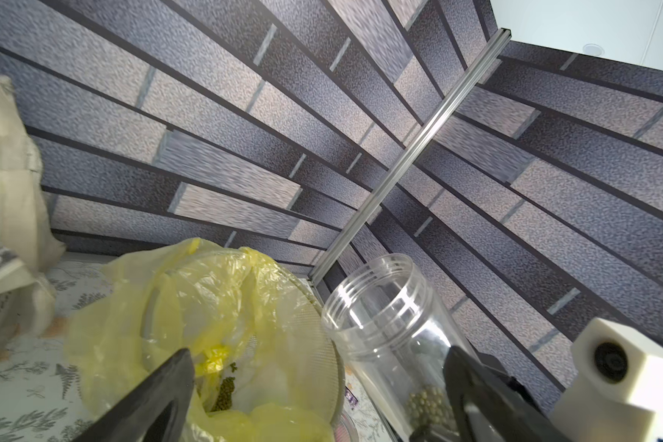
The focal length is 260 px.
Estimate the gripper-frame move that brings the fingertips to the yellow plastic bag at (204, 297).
Left: 128 millimeters, down: 126 millimeters and forward: 159 millimeters
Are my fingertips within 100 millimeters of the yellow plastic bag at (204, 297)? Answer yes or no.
No
